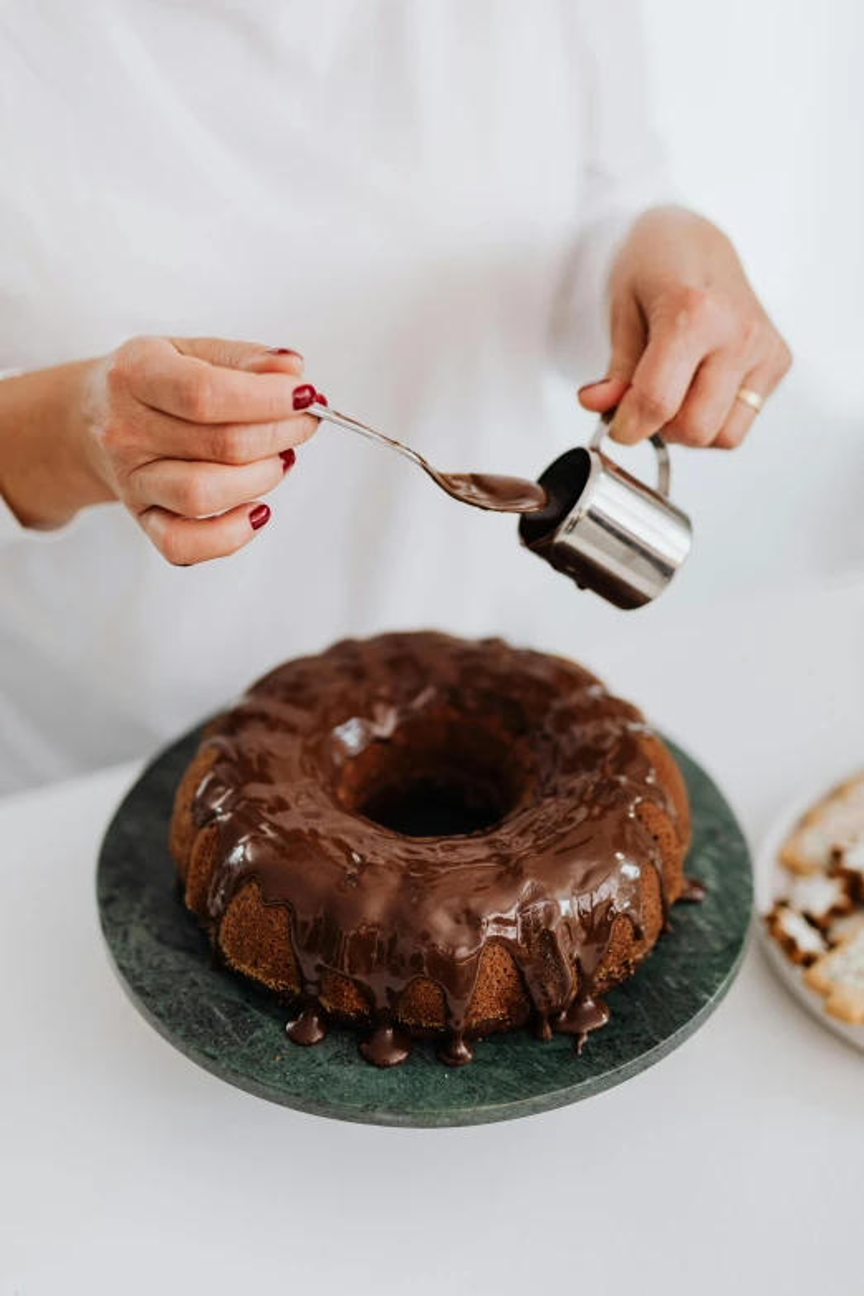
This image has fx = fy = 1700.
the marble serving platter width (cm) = 25.7
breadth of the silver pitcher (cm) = 7.1
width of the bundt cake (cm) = 22.7
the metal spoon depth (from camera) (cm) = 76.7
